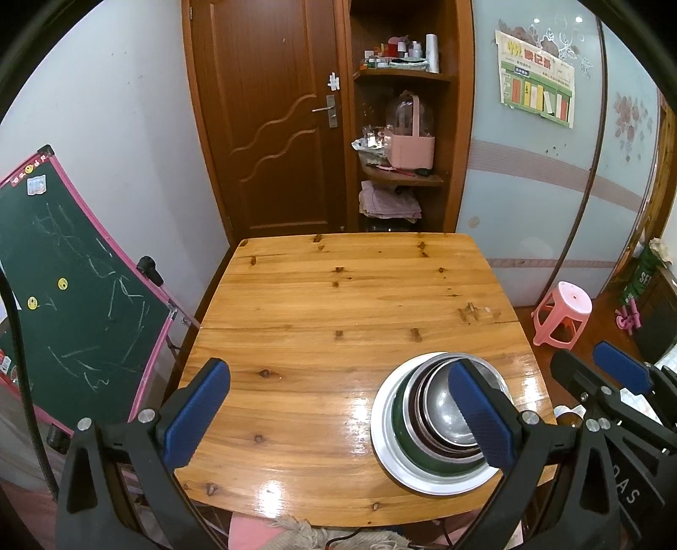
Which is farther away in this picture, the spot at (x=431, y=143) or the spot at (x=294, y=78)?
the spot at (x=294, y=78)
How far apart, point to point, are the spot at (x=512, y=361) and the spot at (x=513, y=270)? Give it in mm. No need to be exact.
around 952 mm
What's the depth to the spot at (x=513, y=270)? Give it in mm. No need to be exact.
around 1104 mm
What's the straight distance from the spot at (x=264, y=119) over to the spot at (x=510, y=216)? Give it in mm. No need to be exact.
around 1347 mm
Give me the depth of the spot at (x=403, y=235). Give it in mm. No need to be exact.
around 685 mm
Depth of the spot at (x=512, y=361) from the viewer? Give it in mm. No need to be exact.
around 380 mm
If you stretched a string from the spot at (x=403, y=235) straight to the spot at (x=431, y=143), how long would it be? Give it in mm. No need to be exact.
around 496 mm
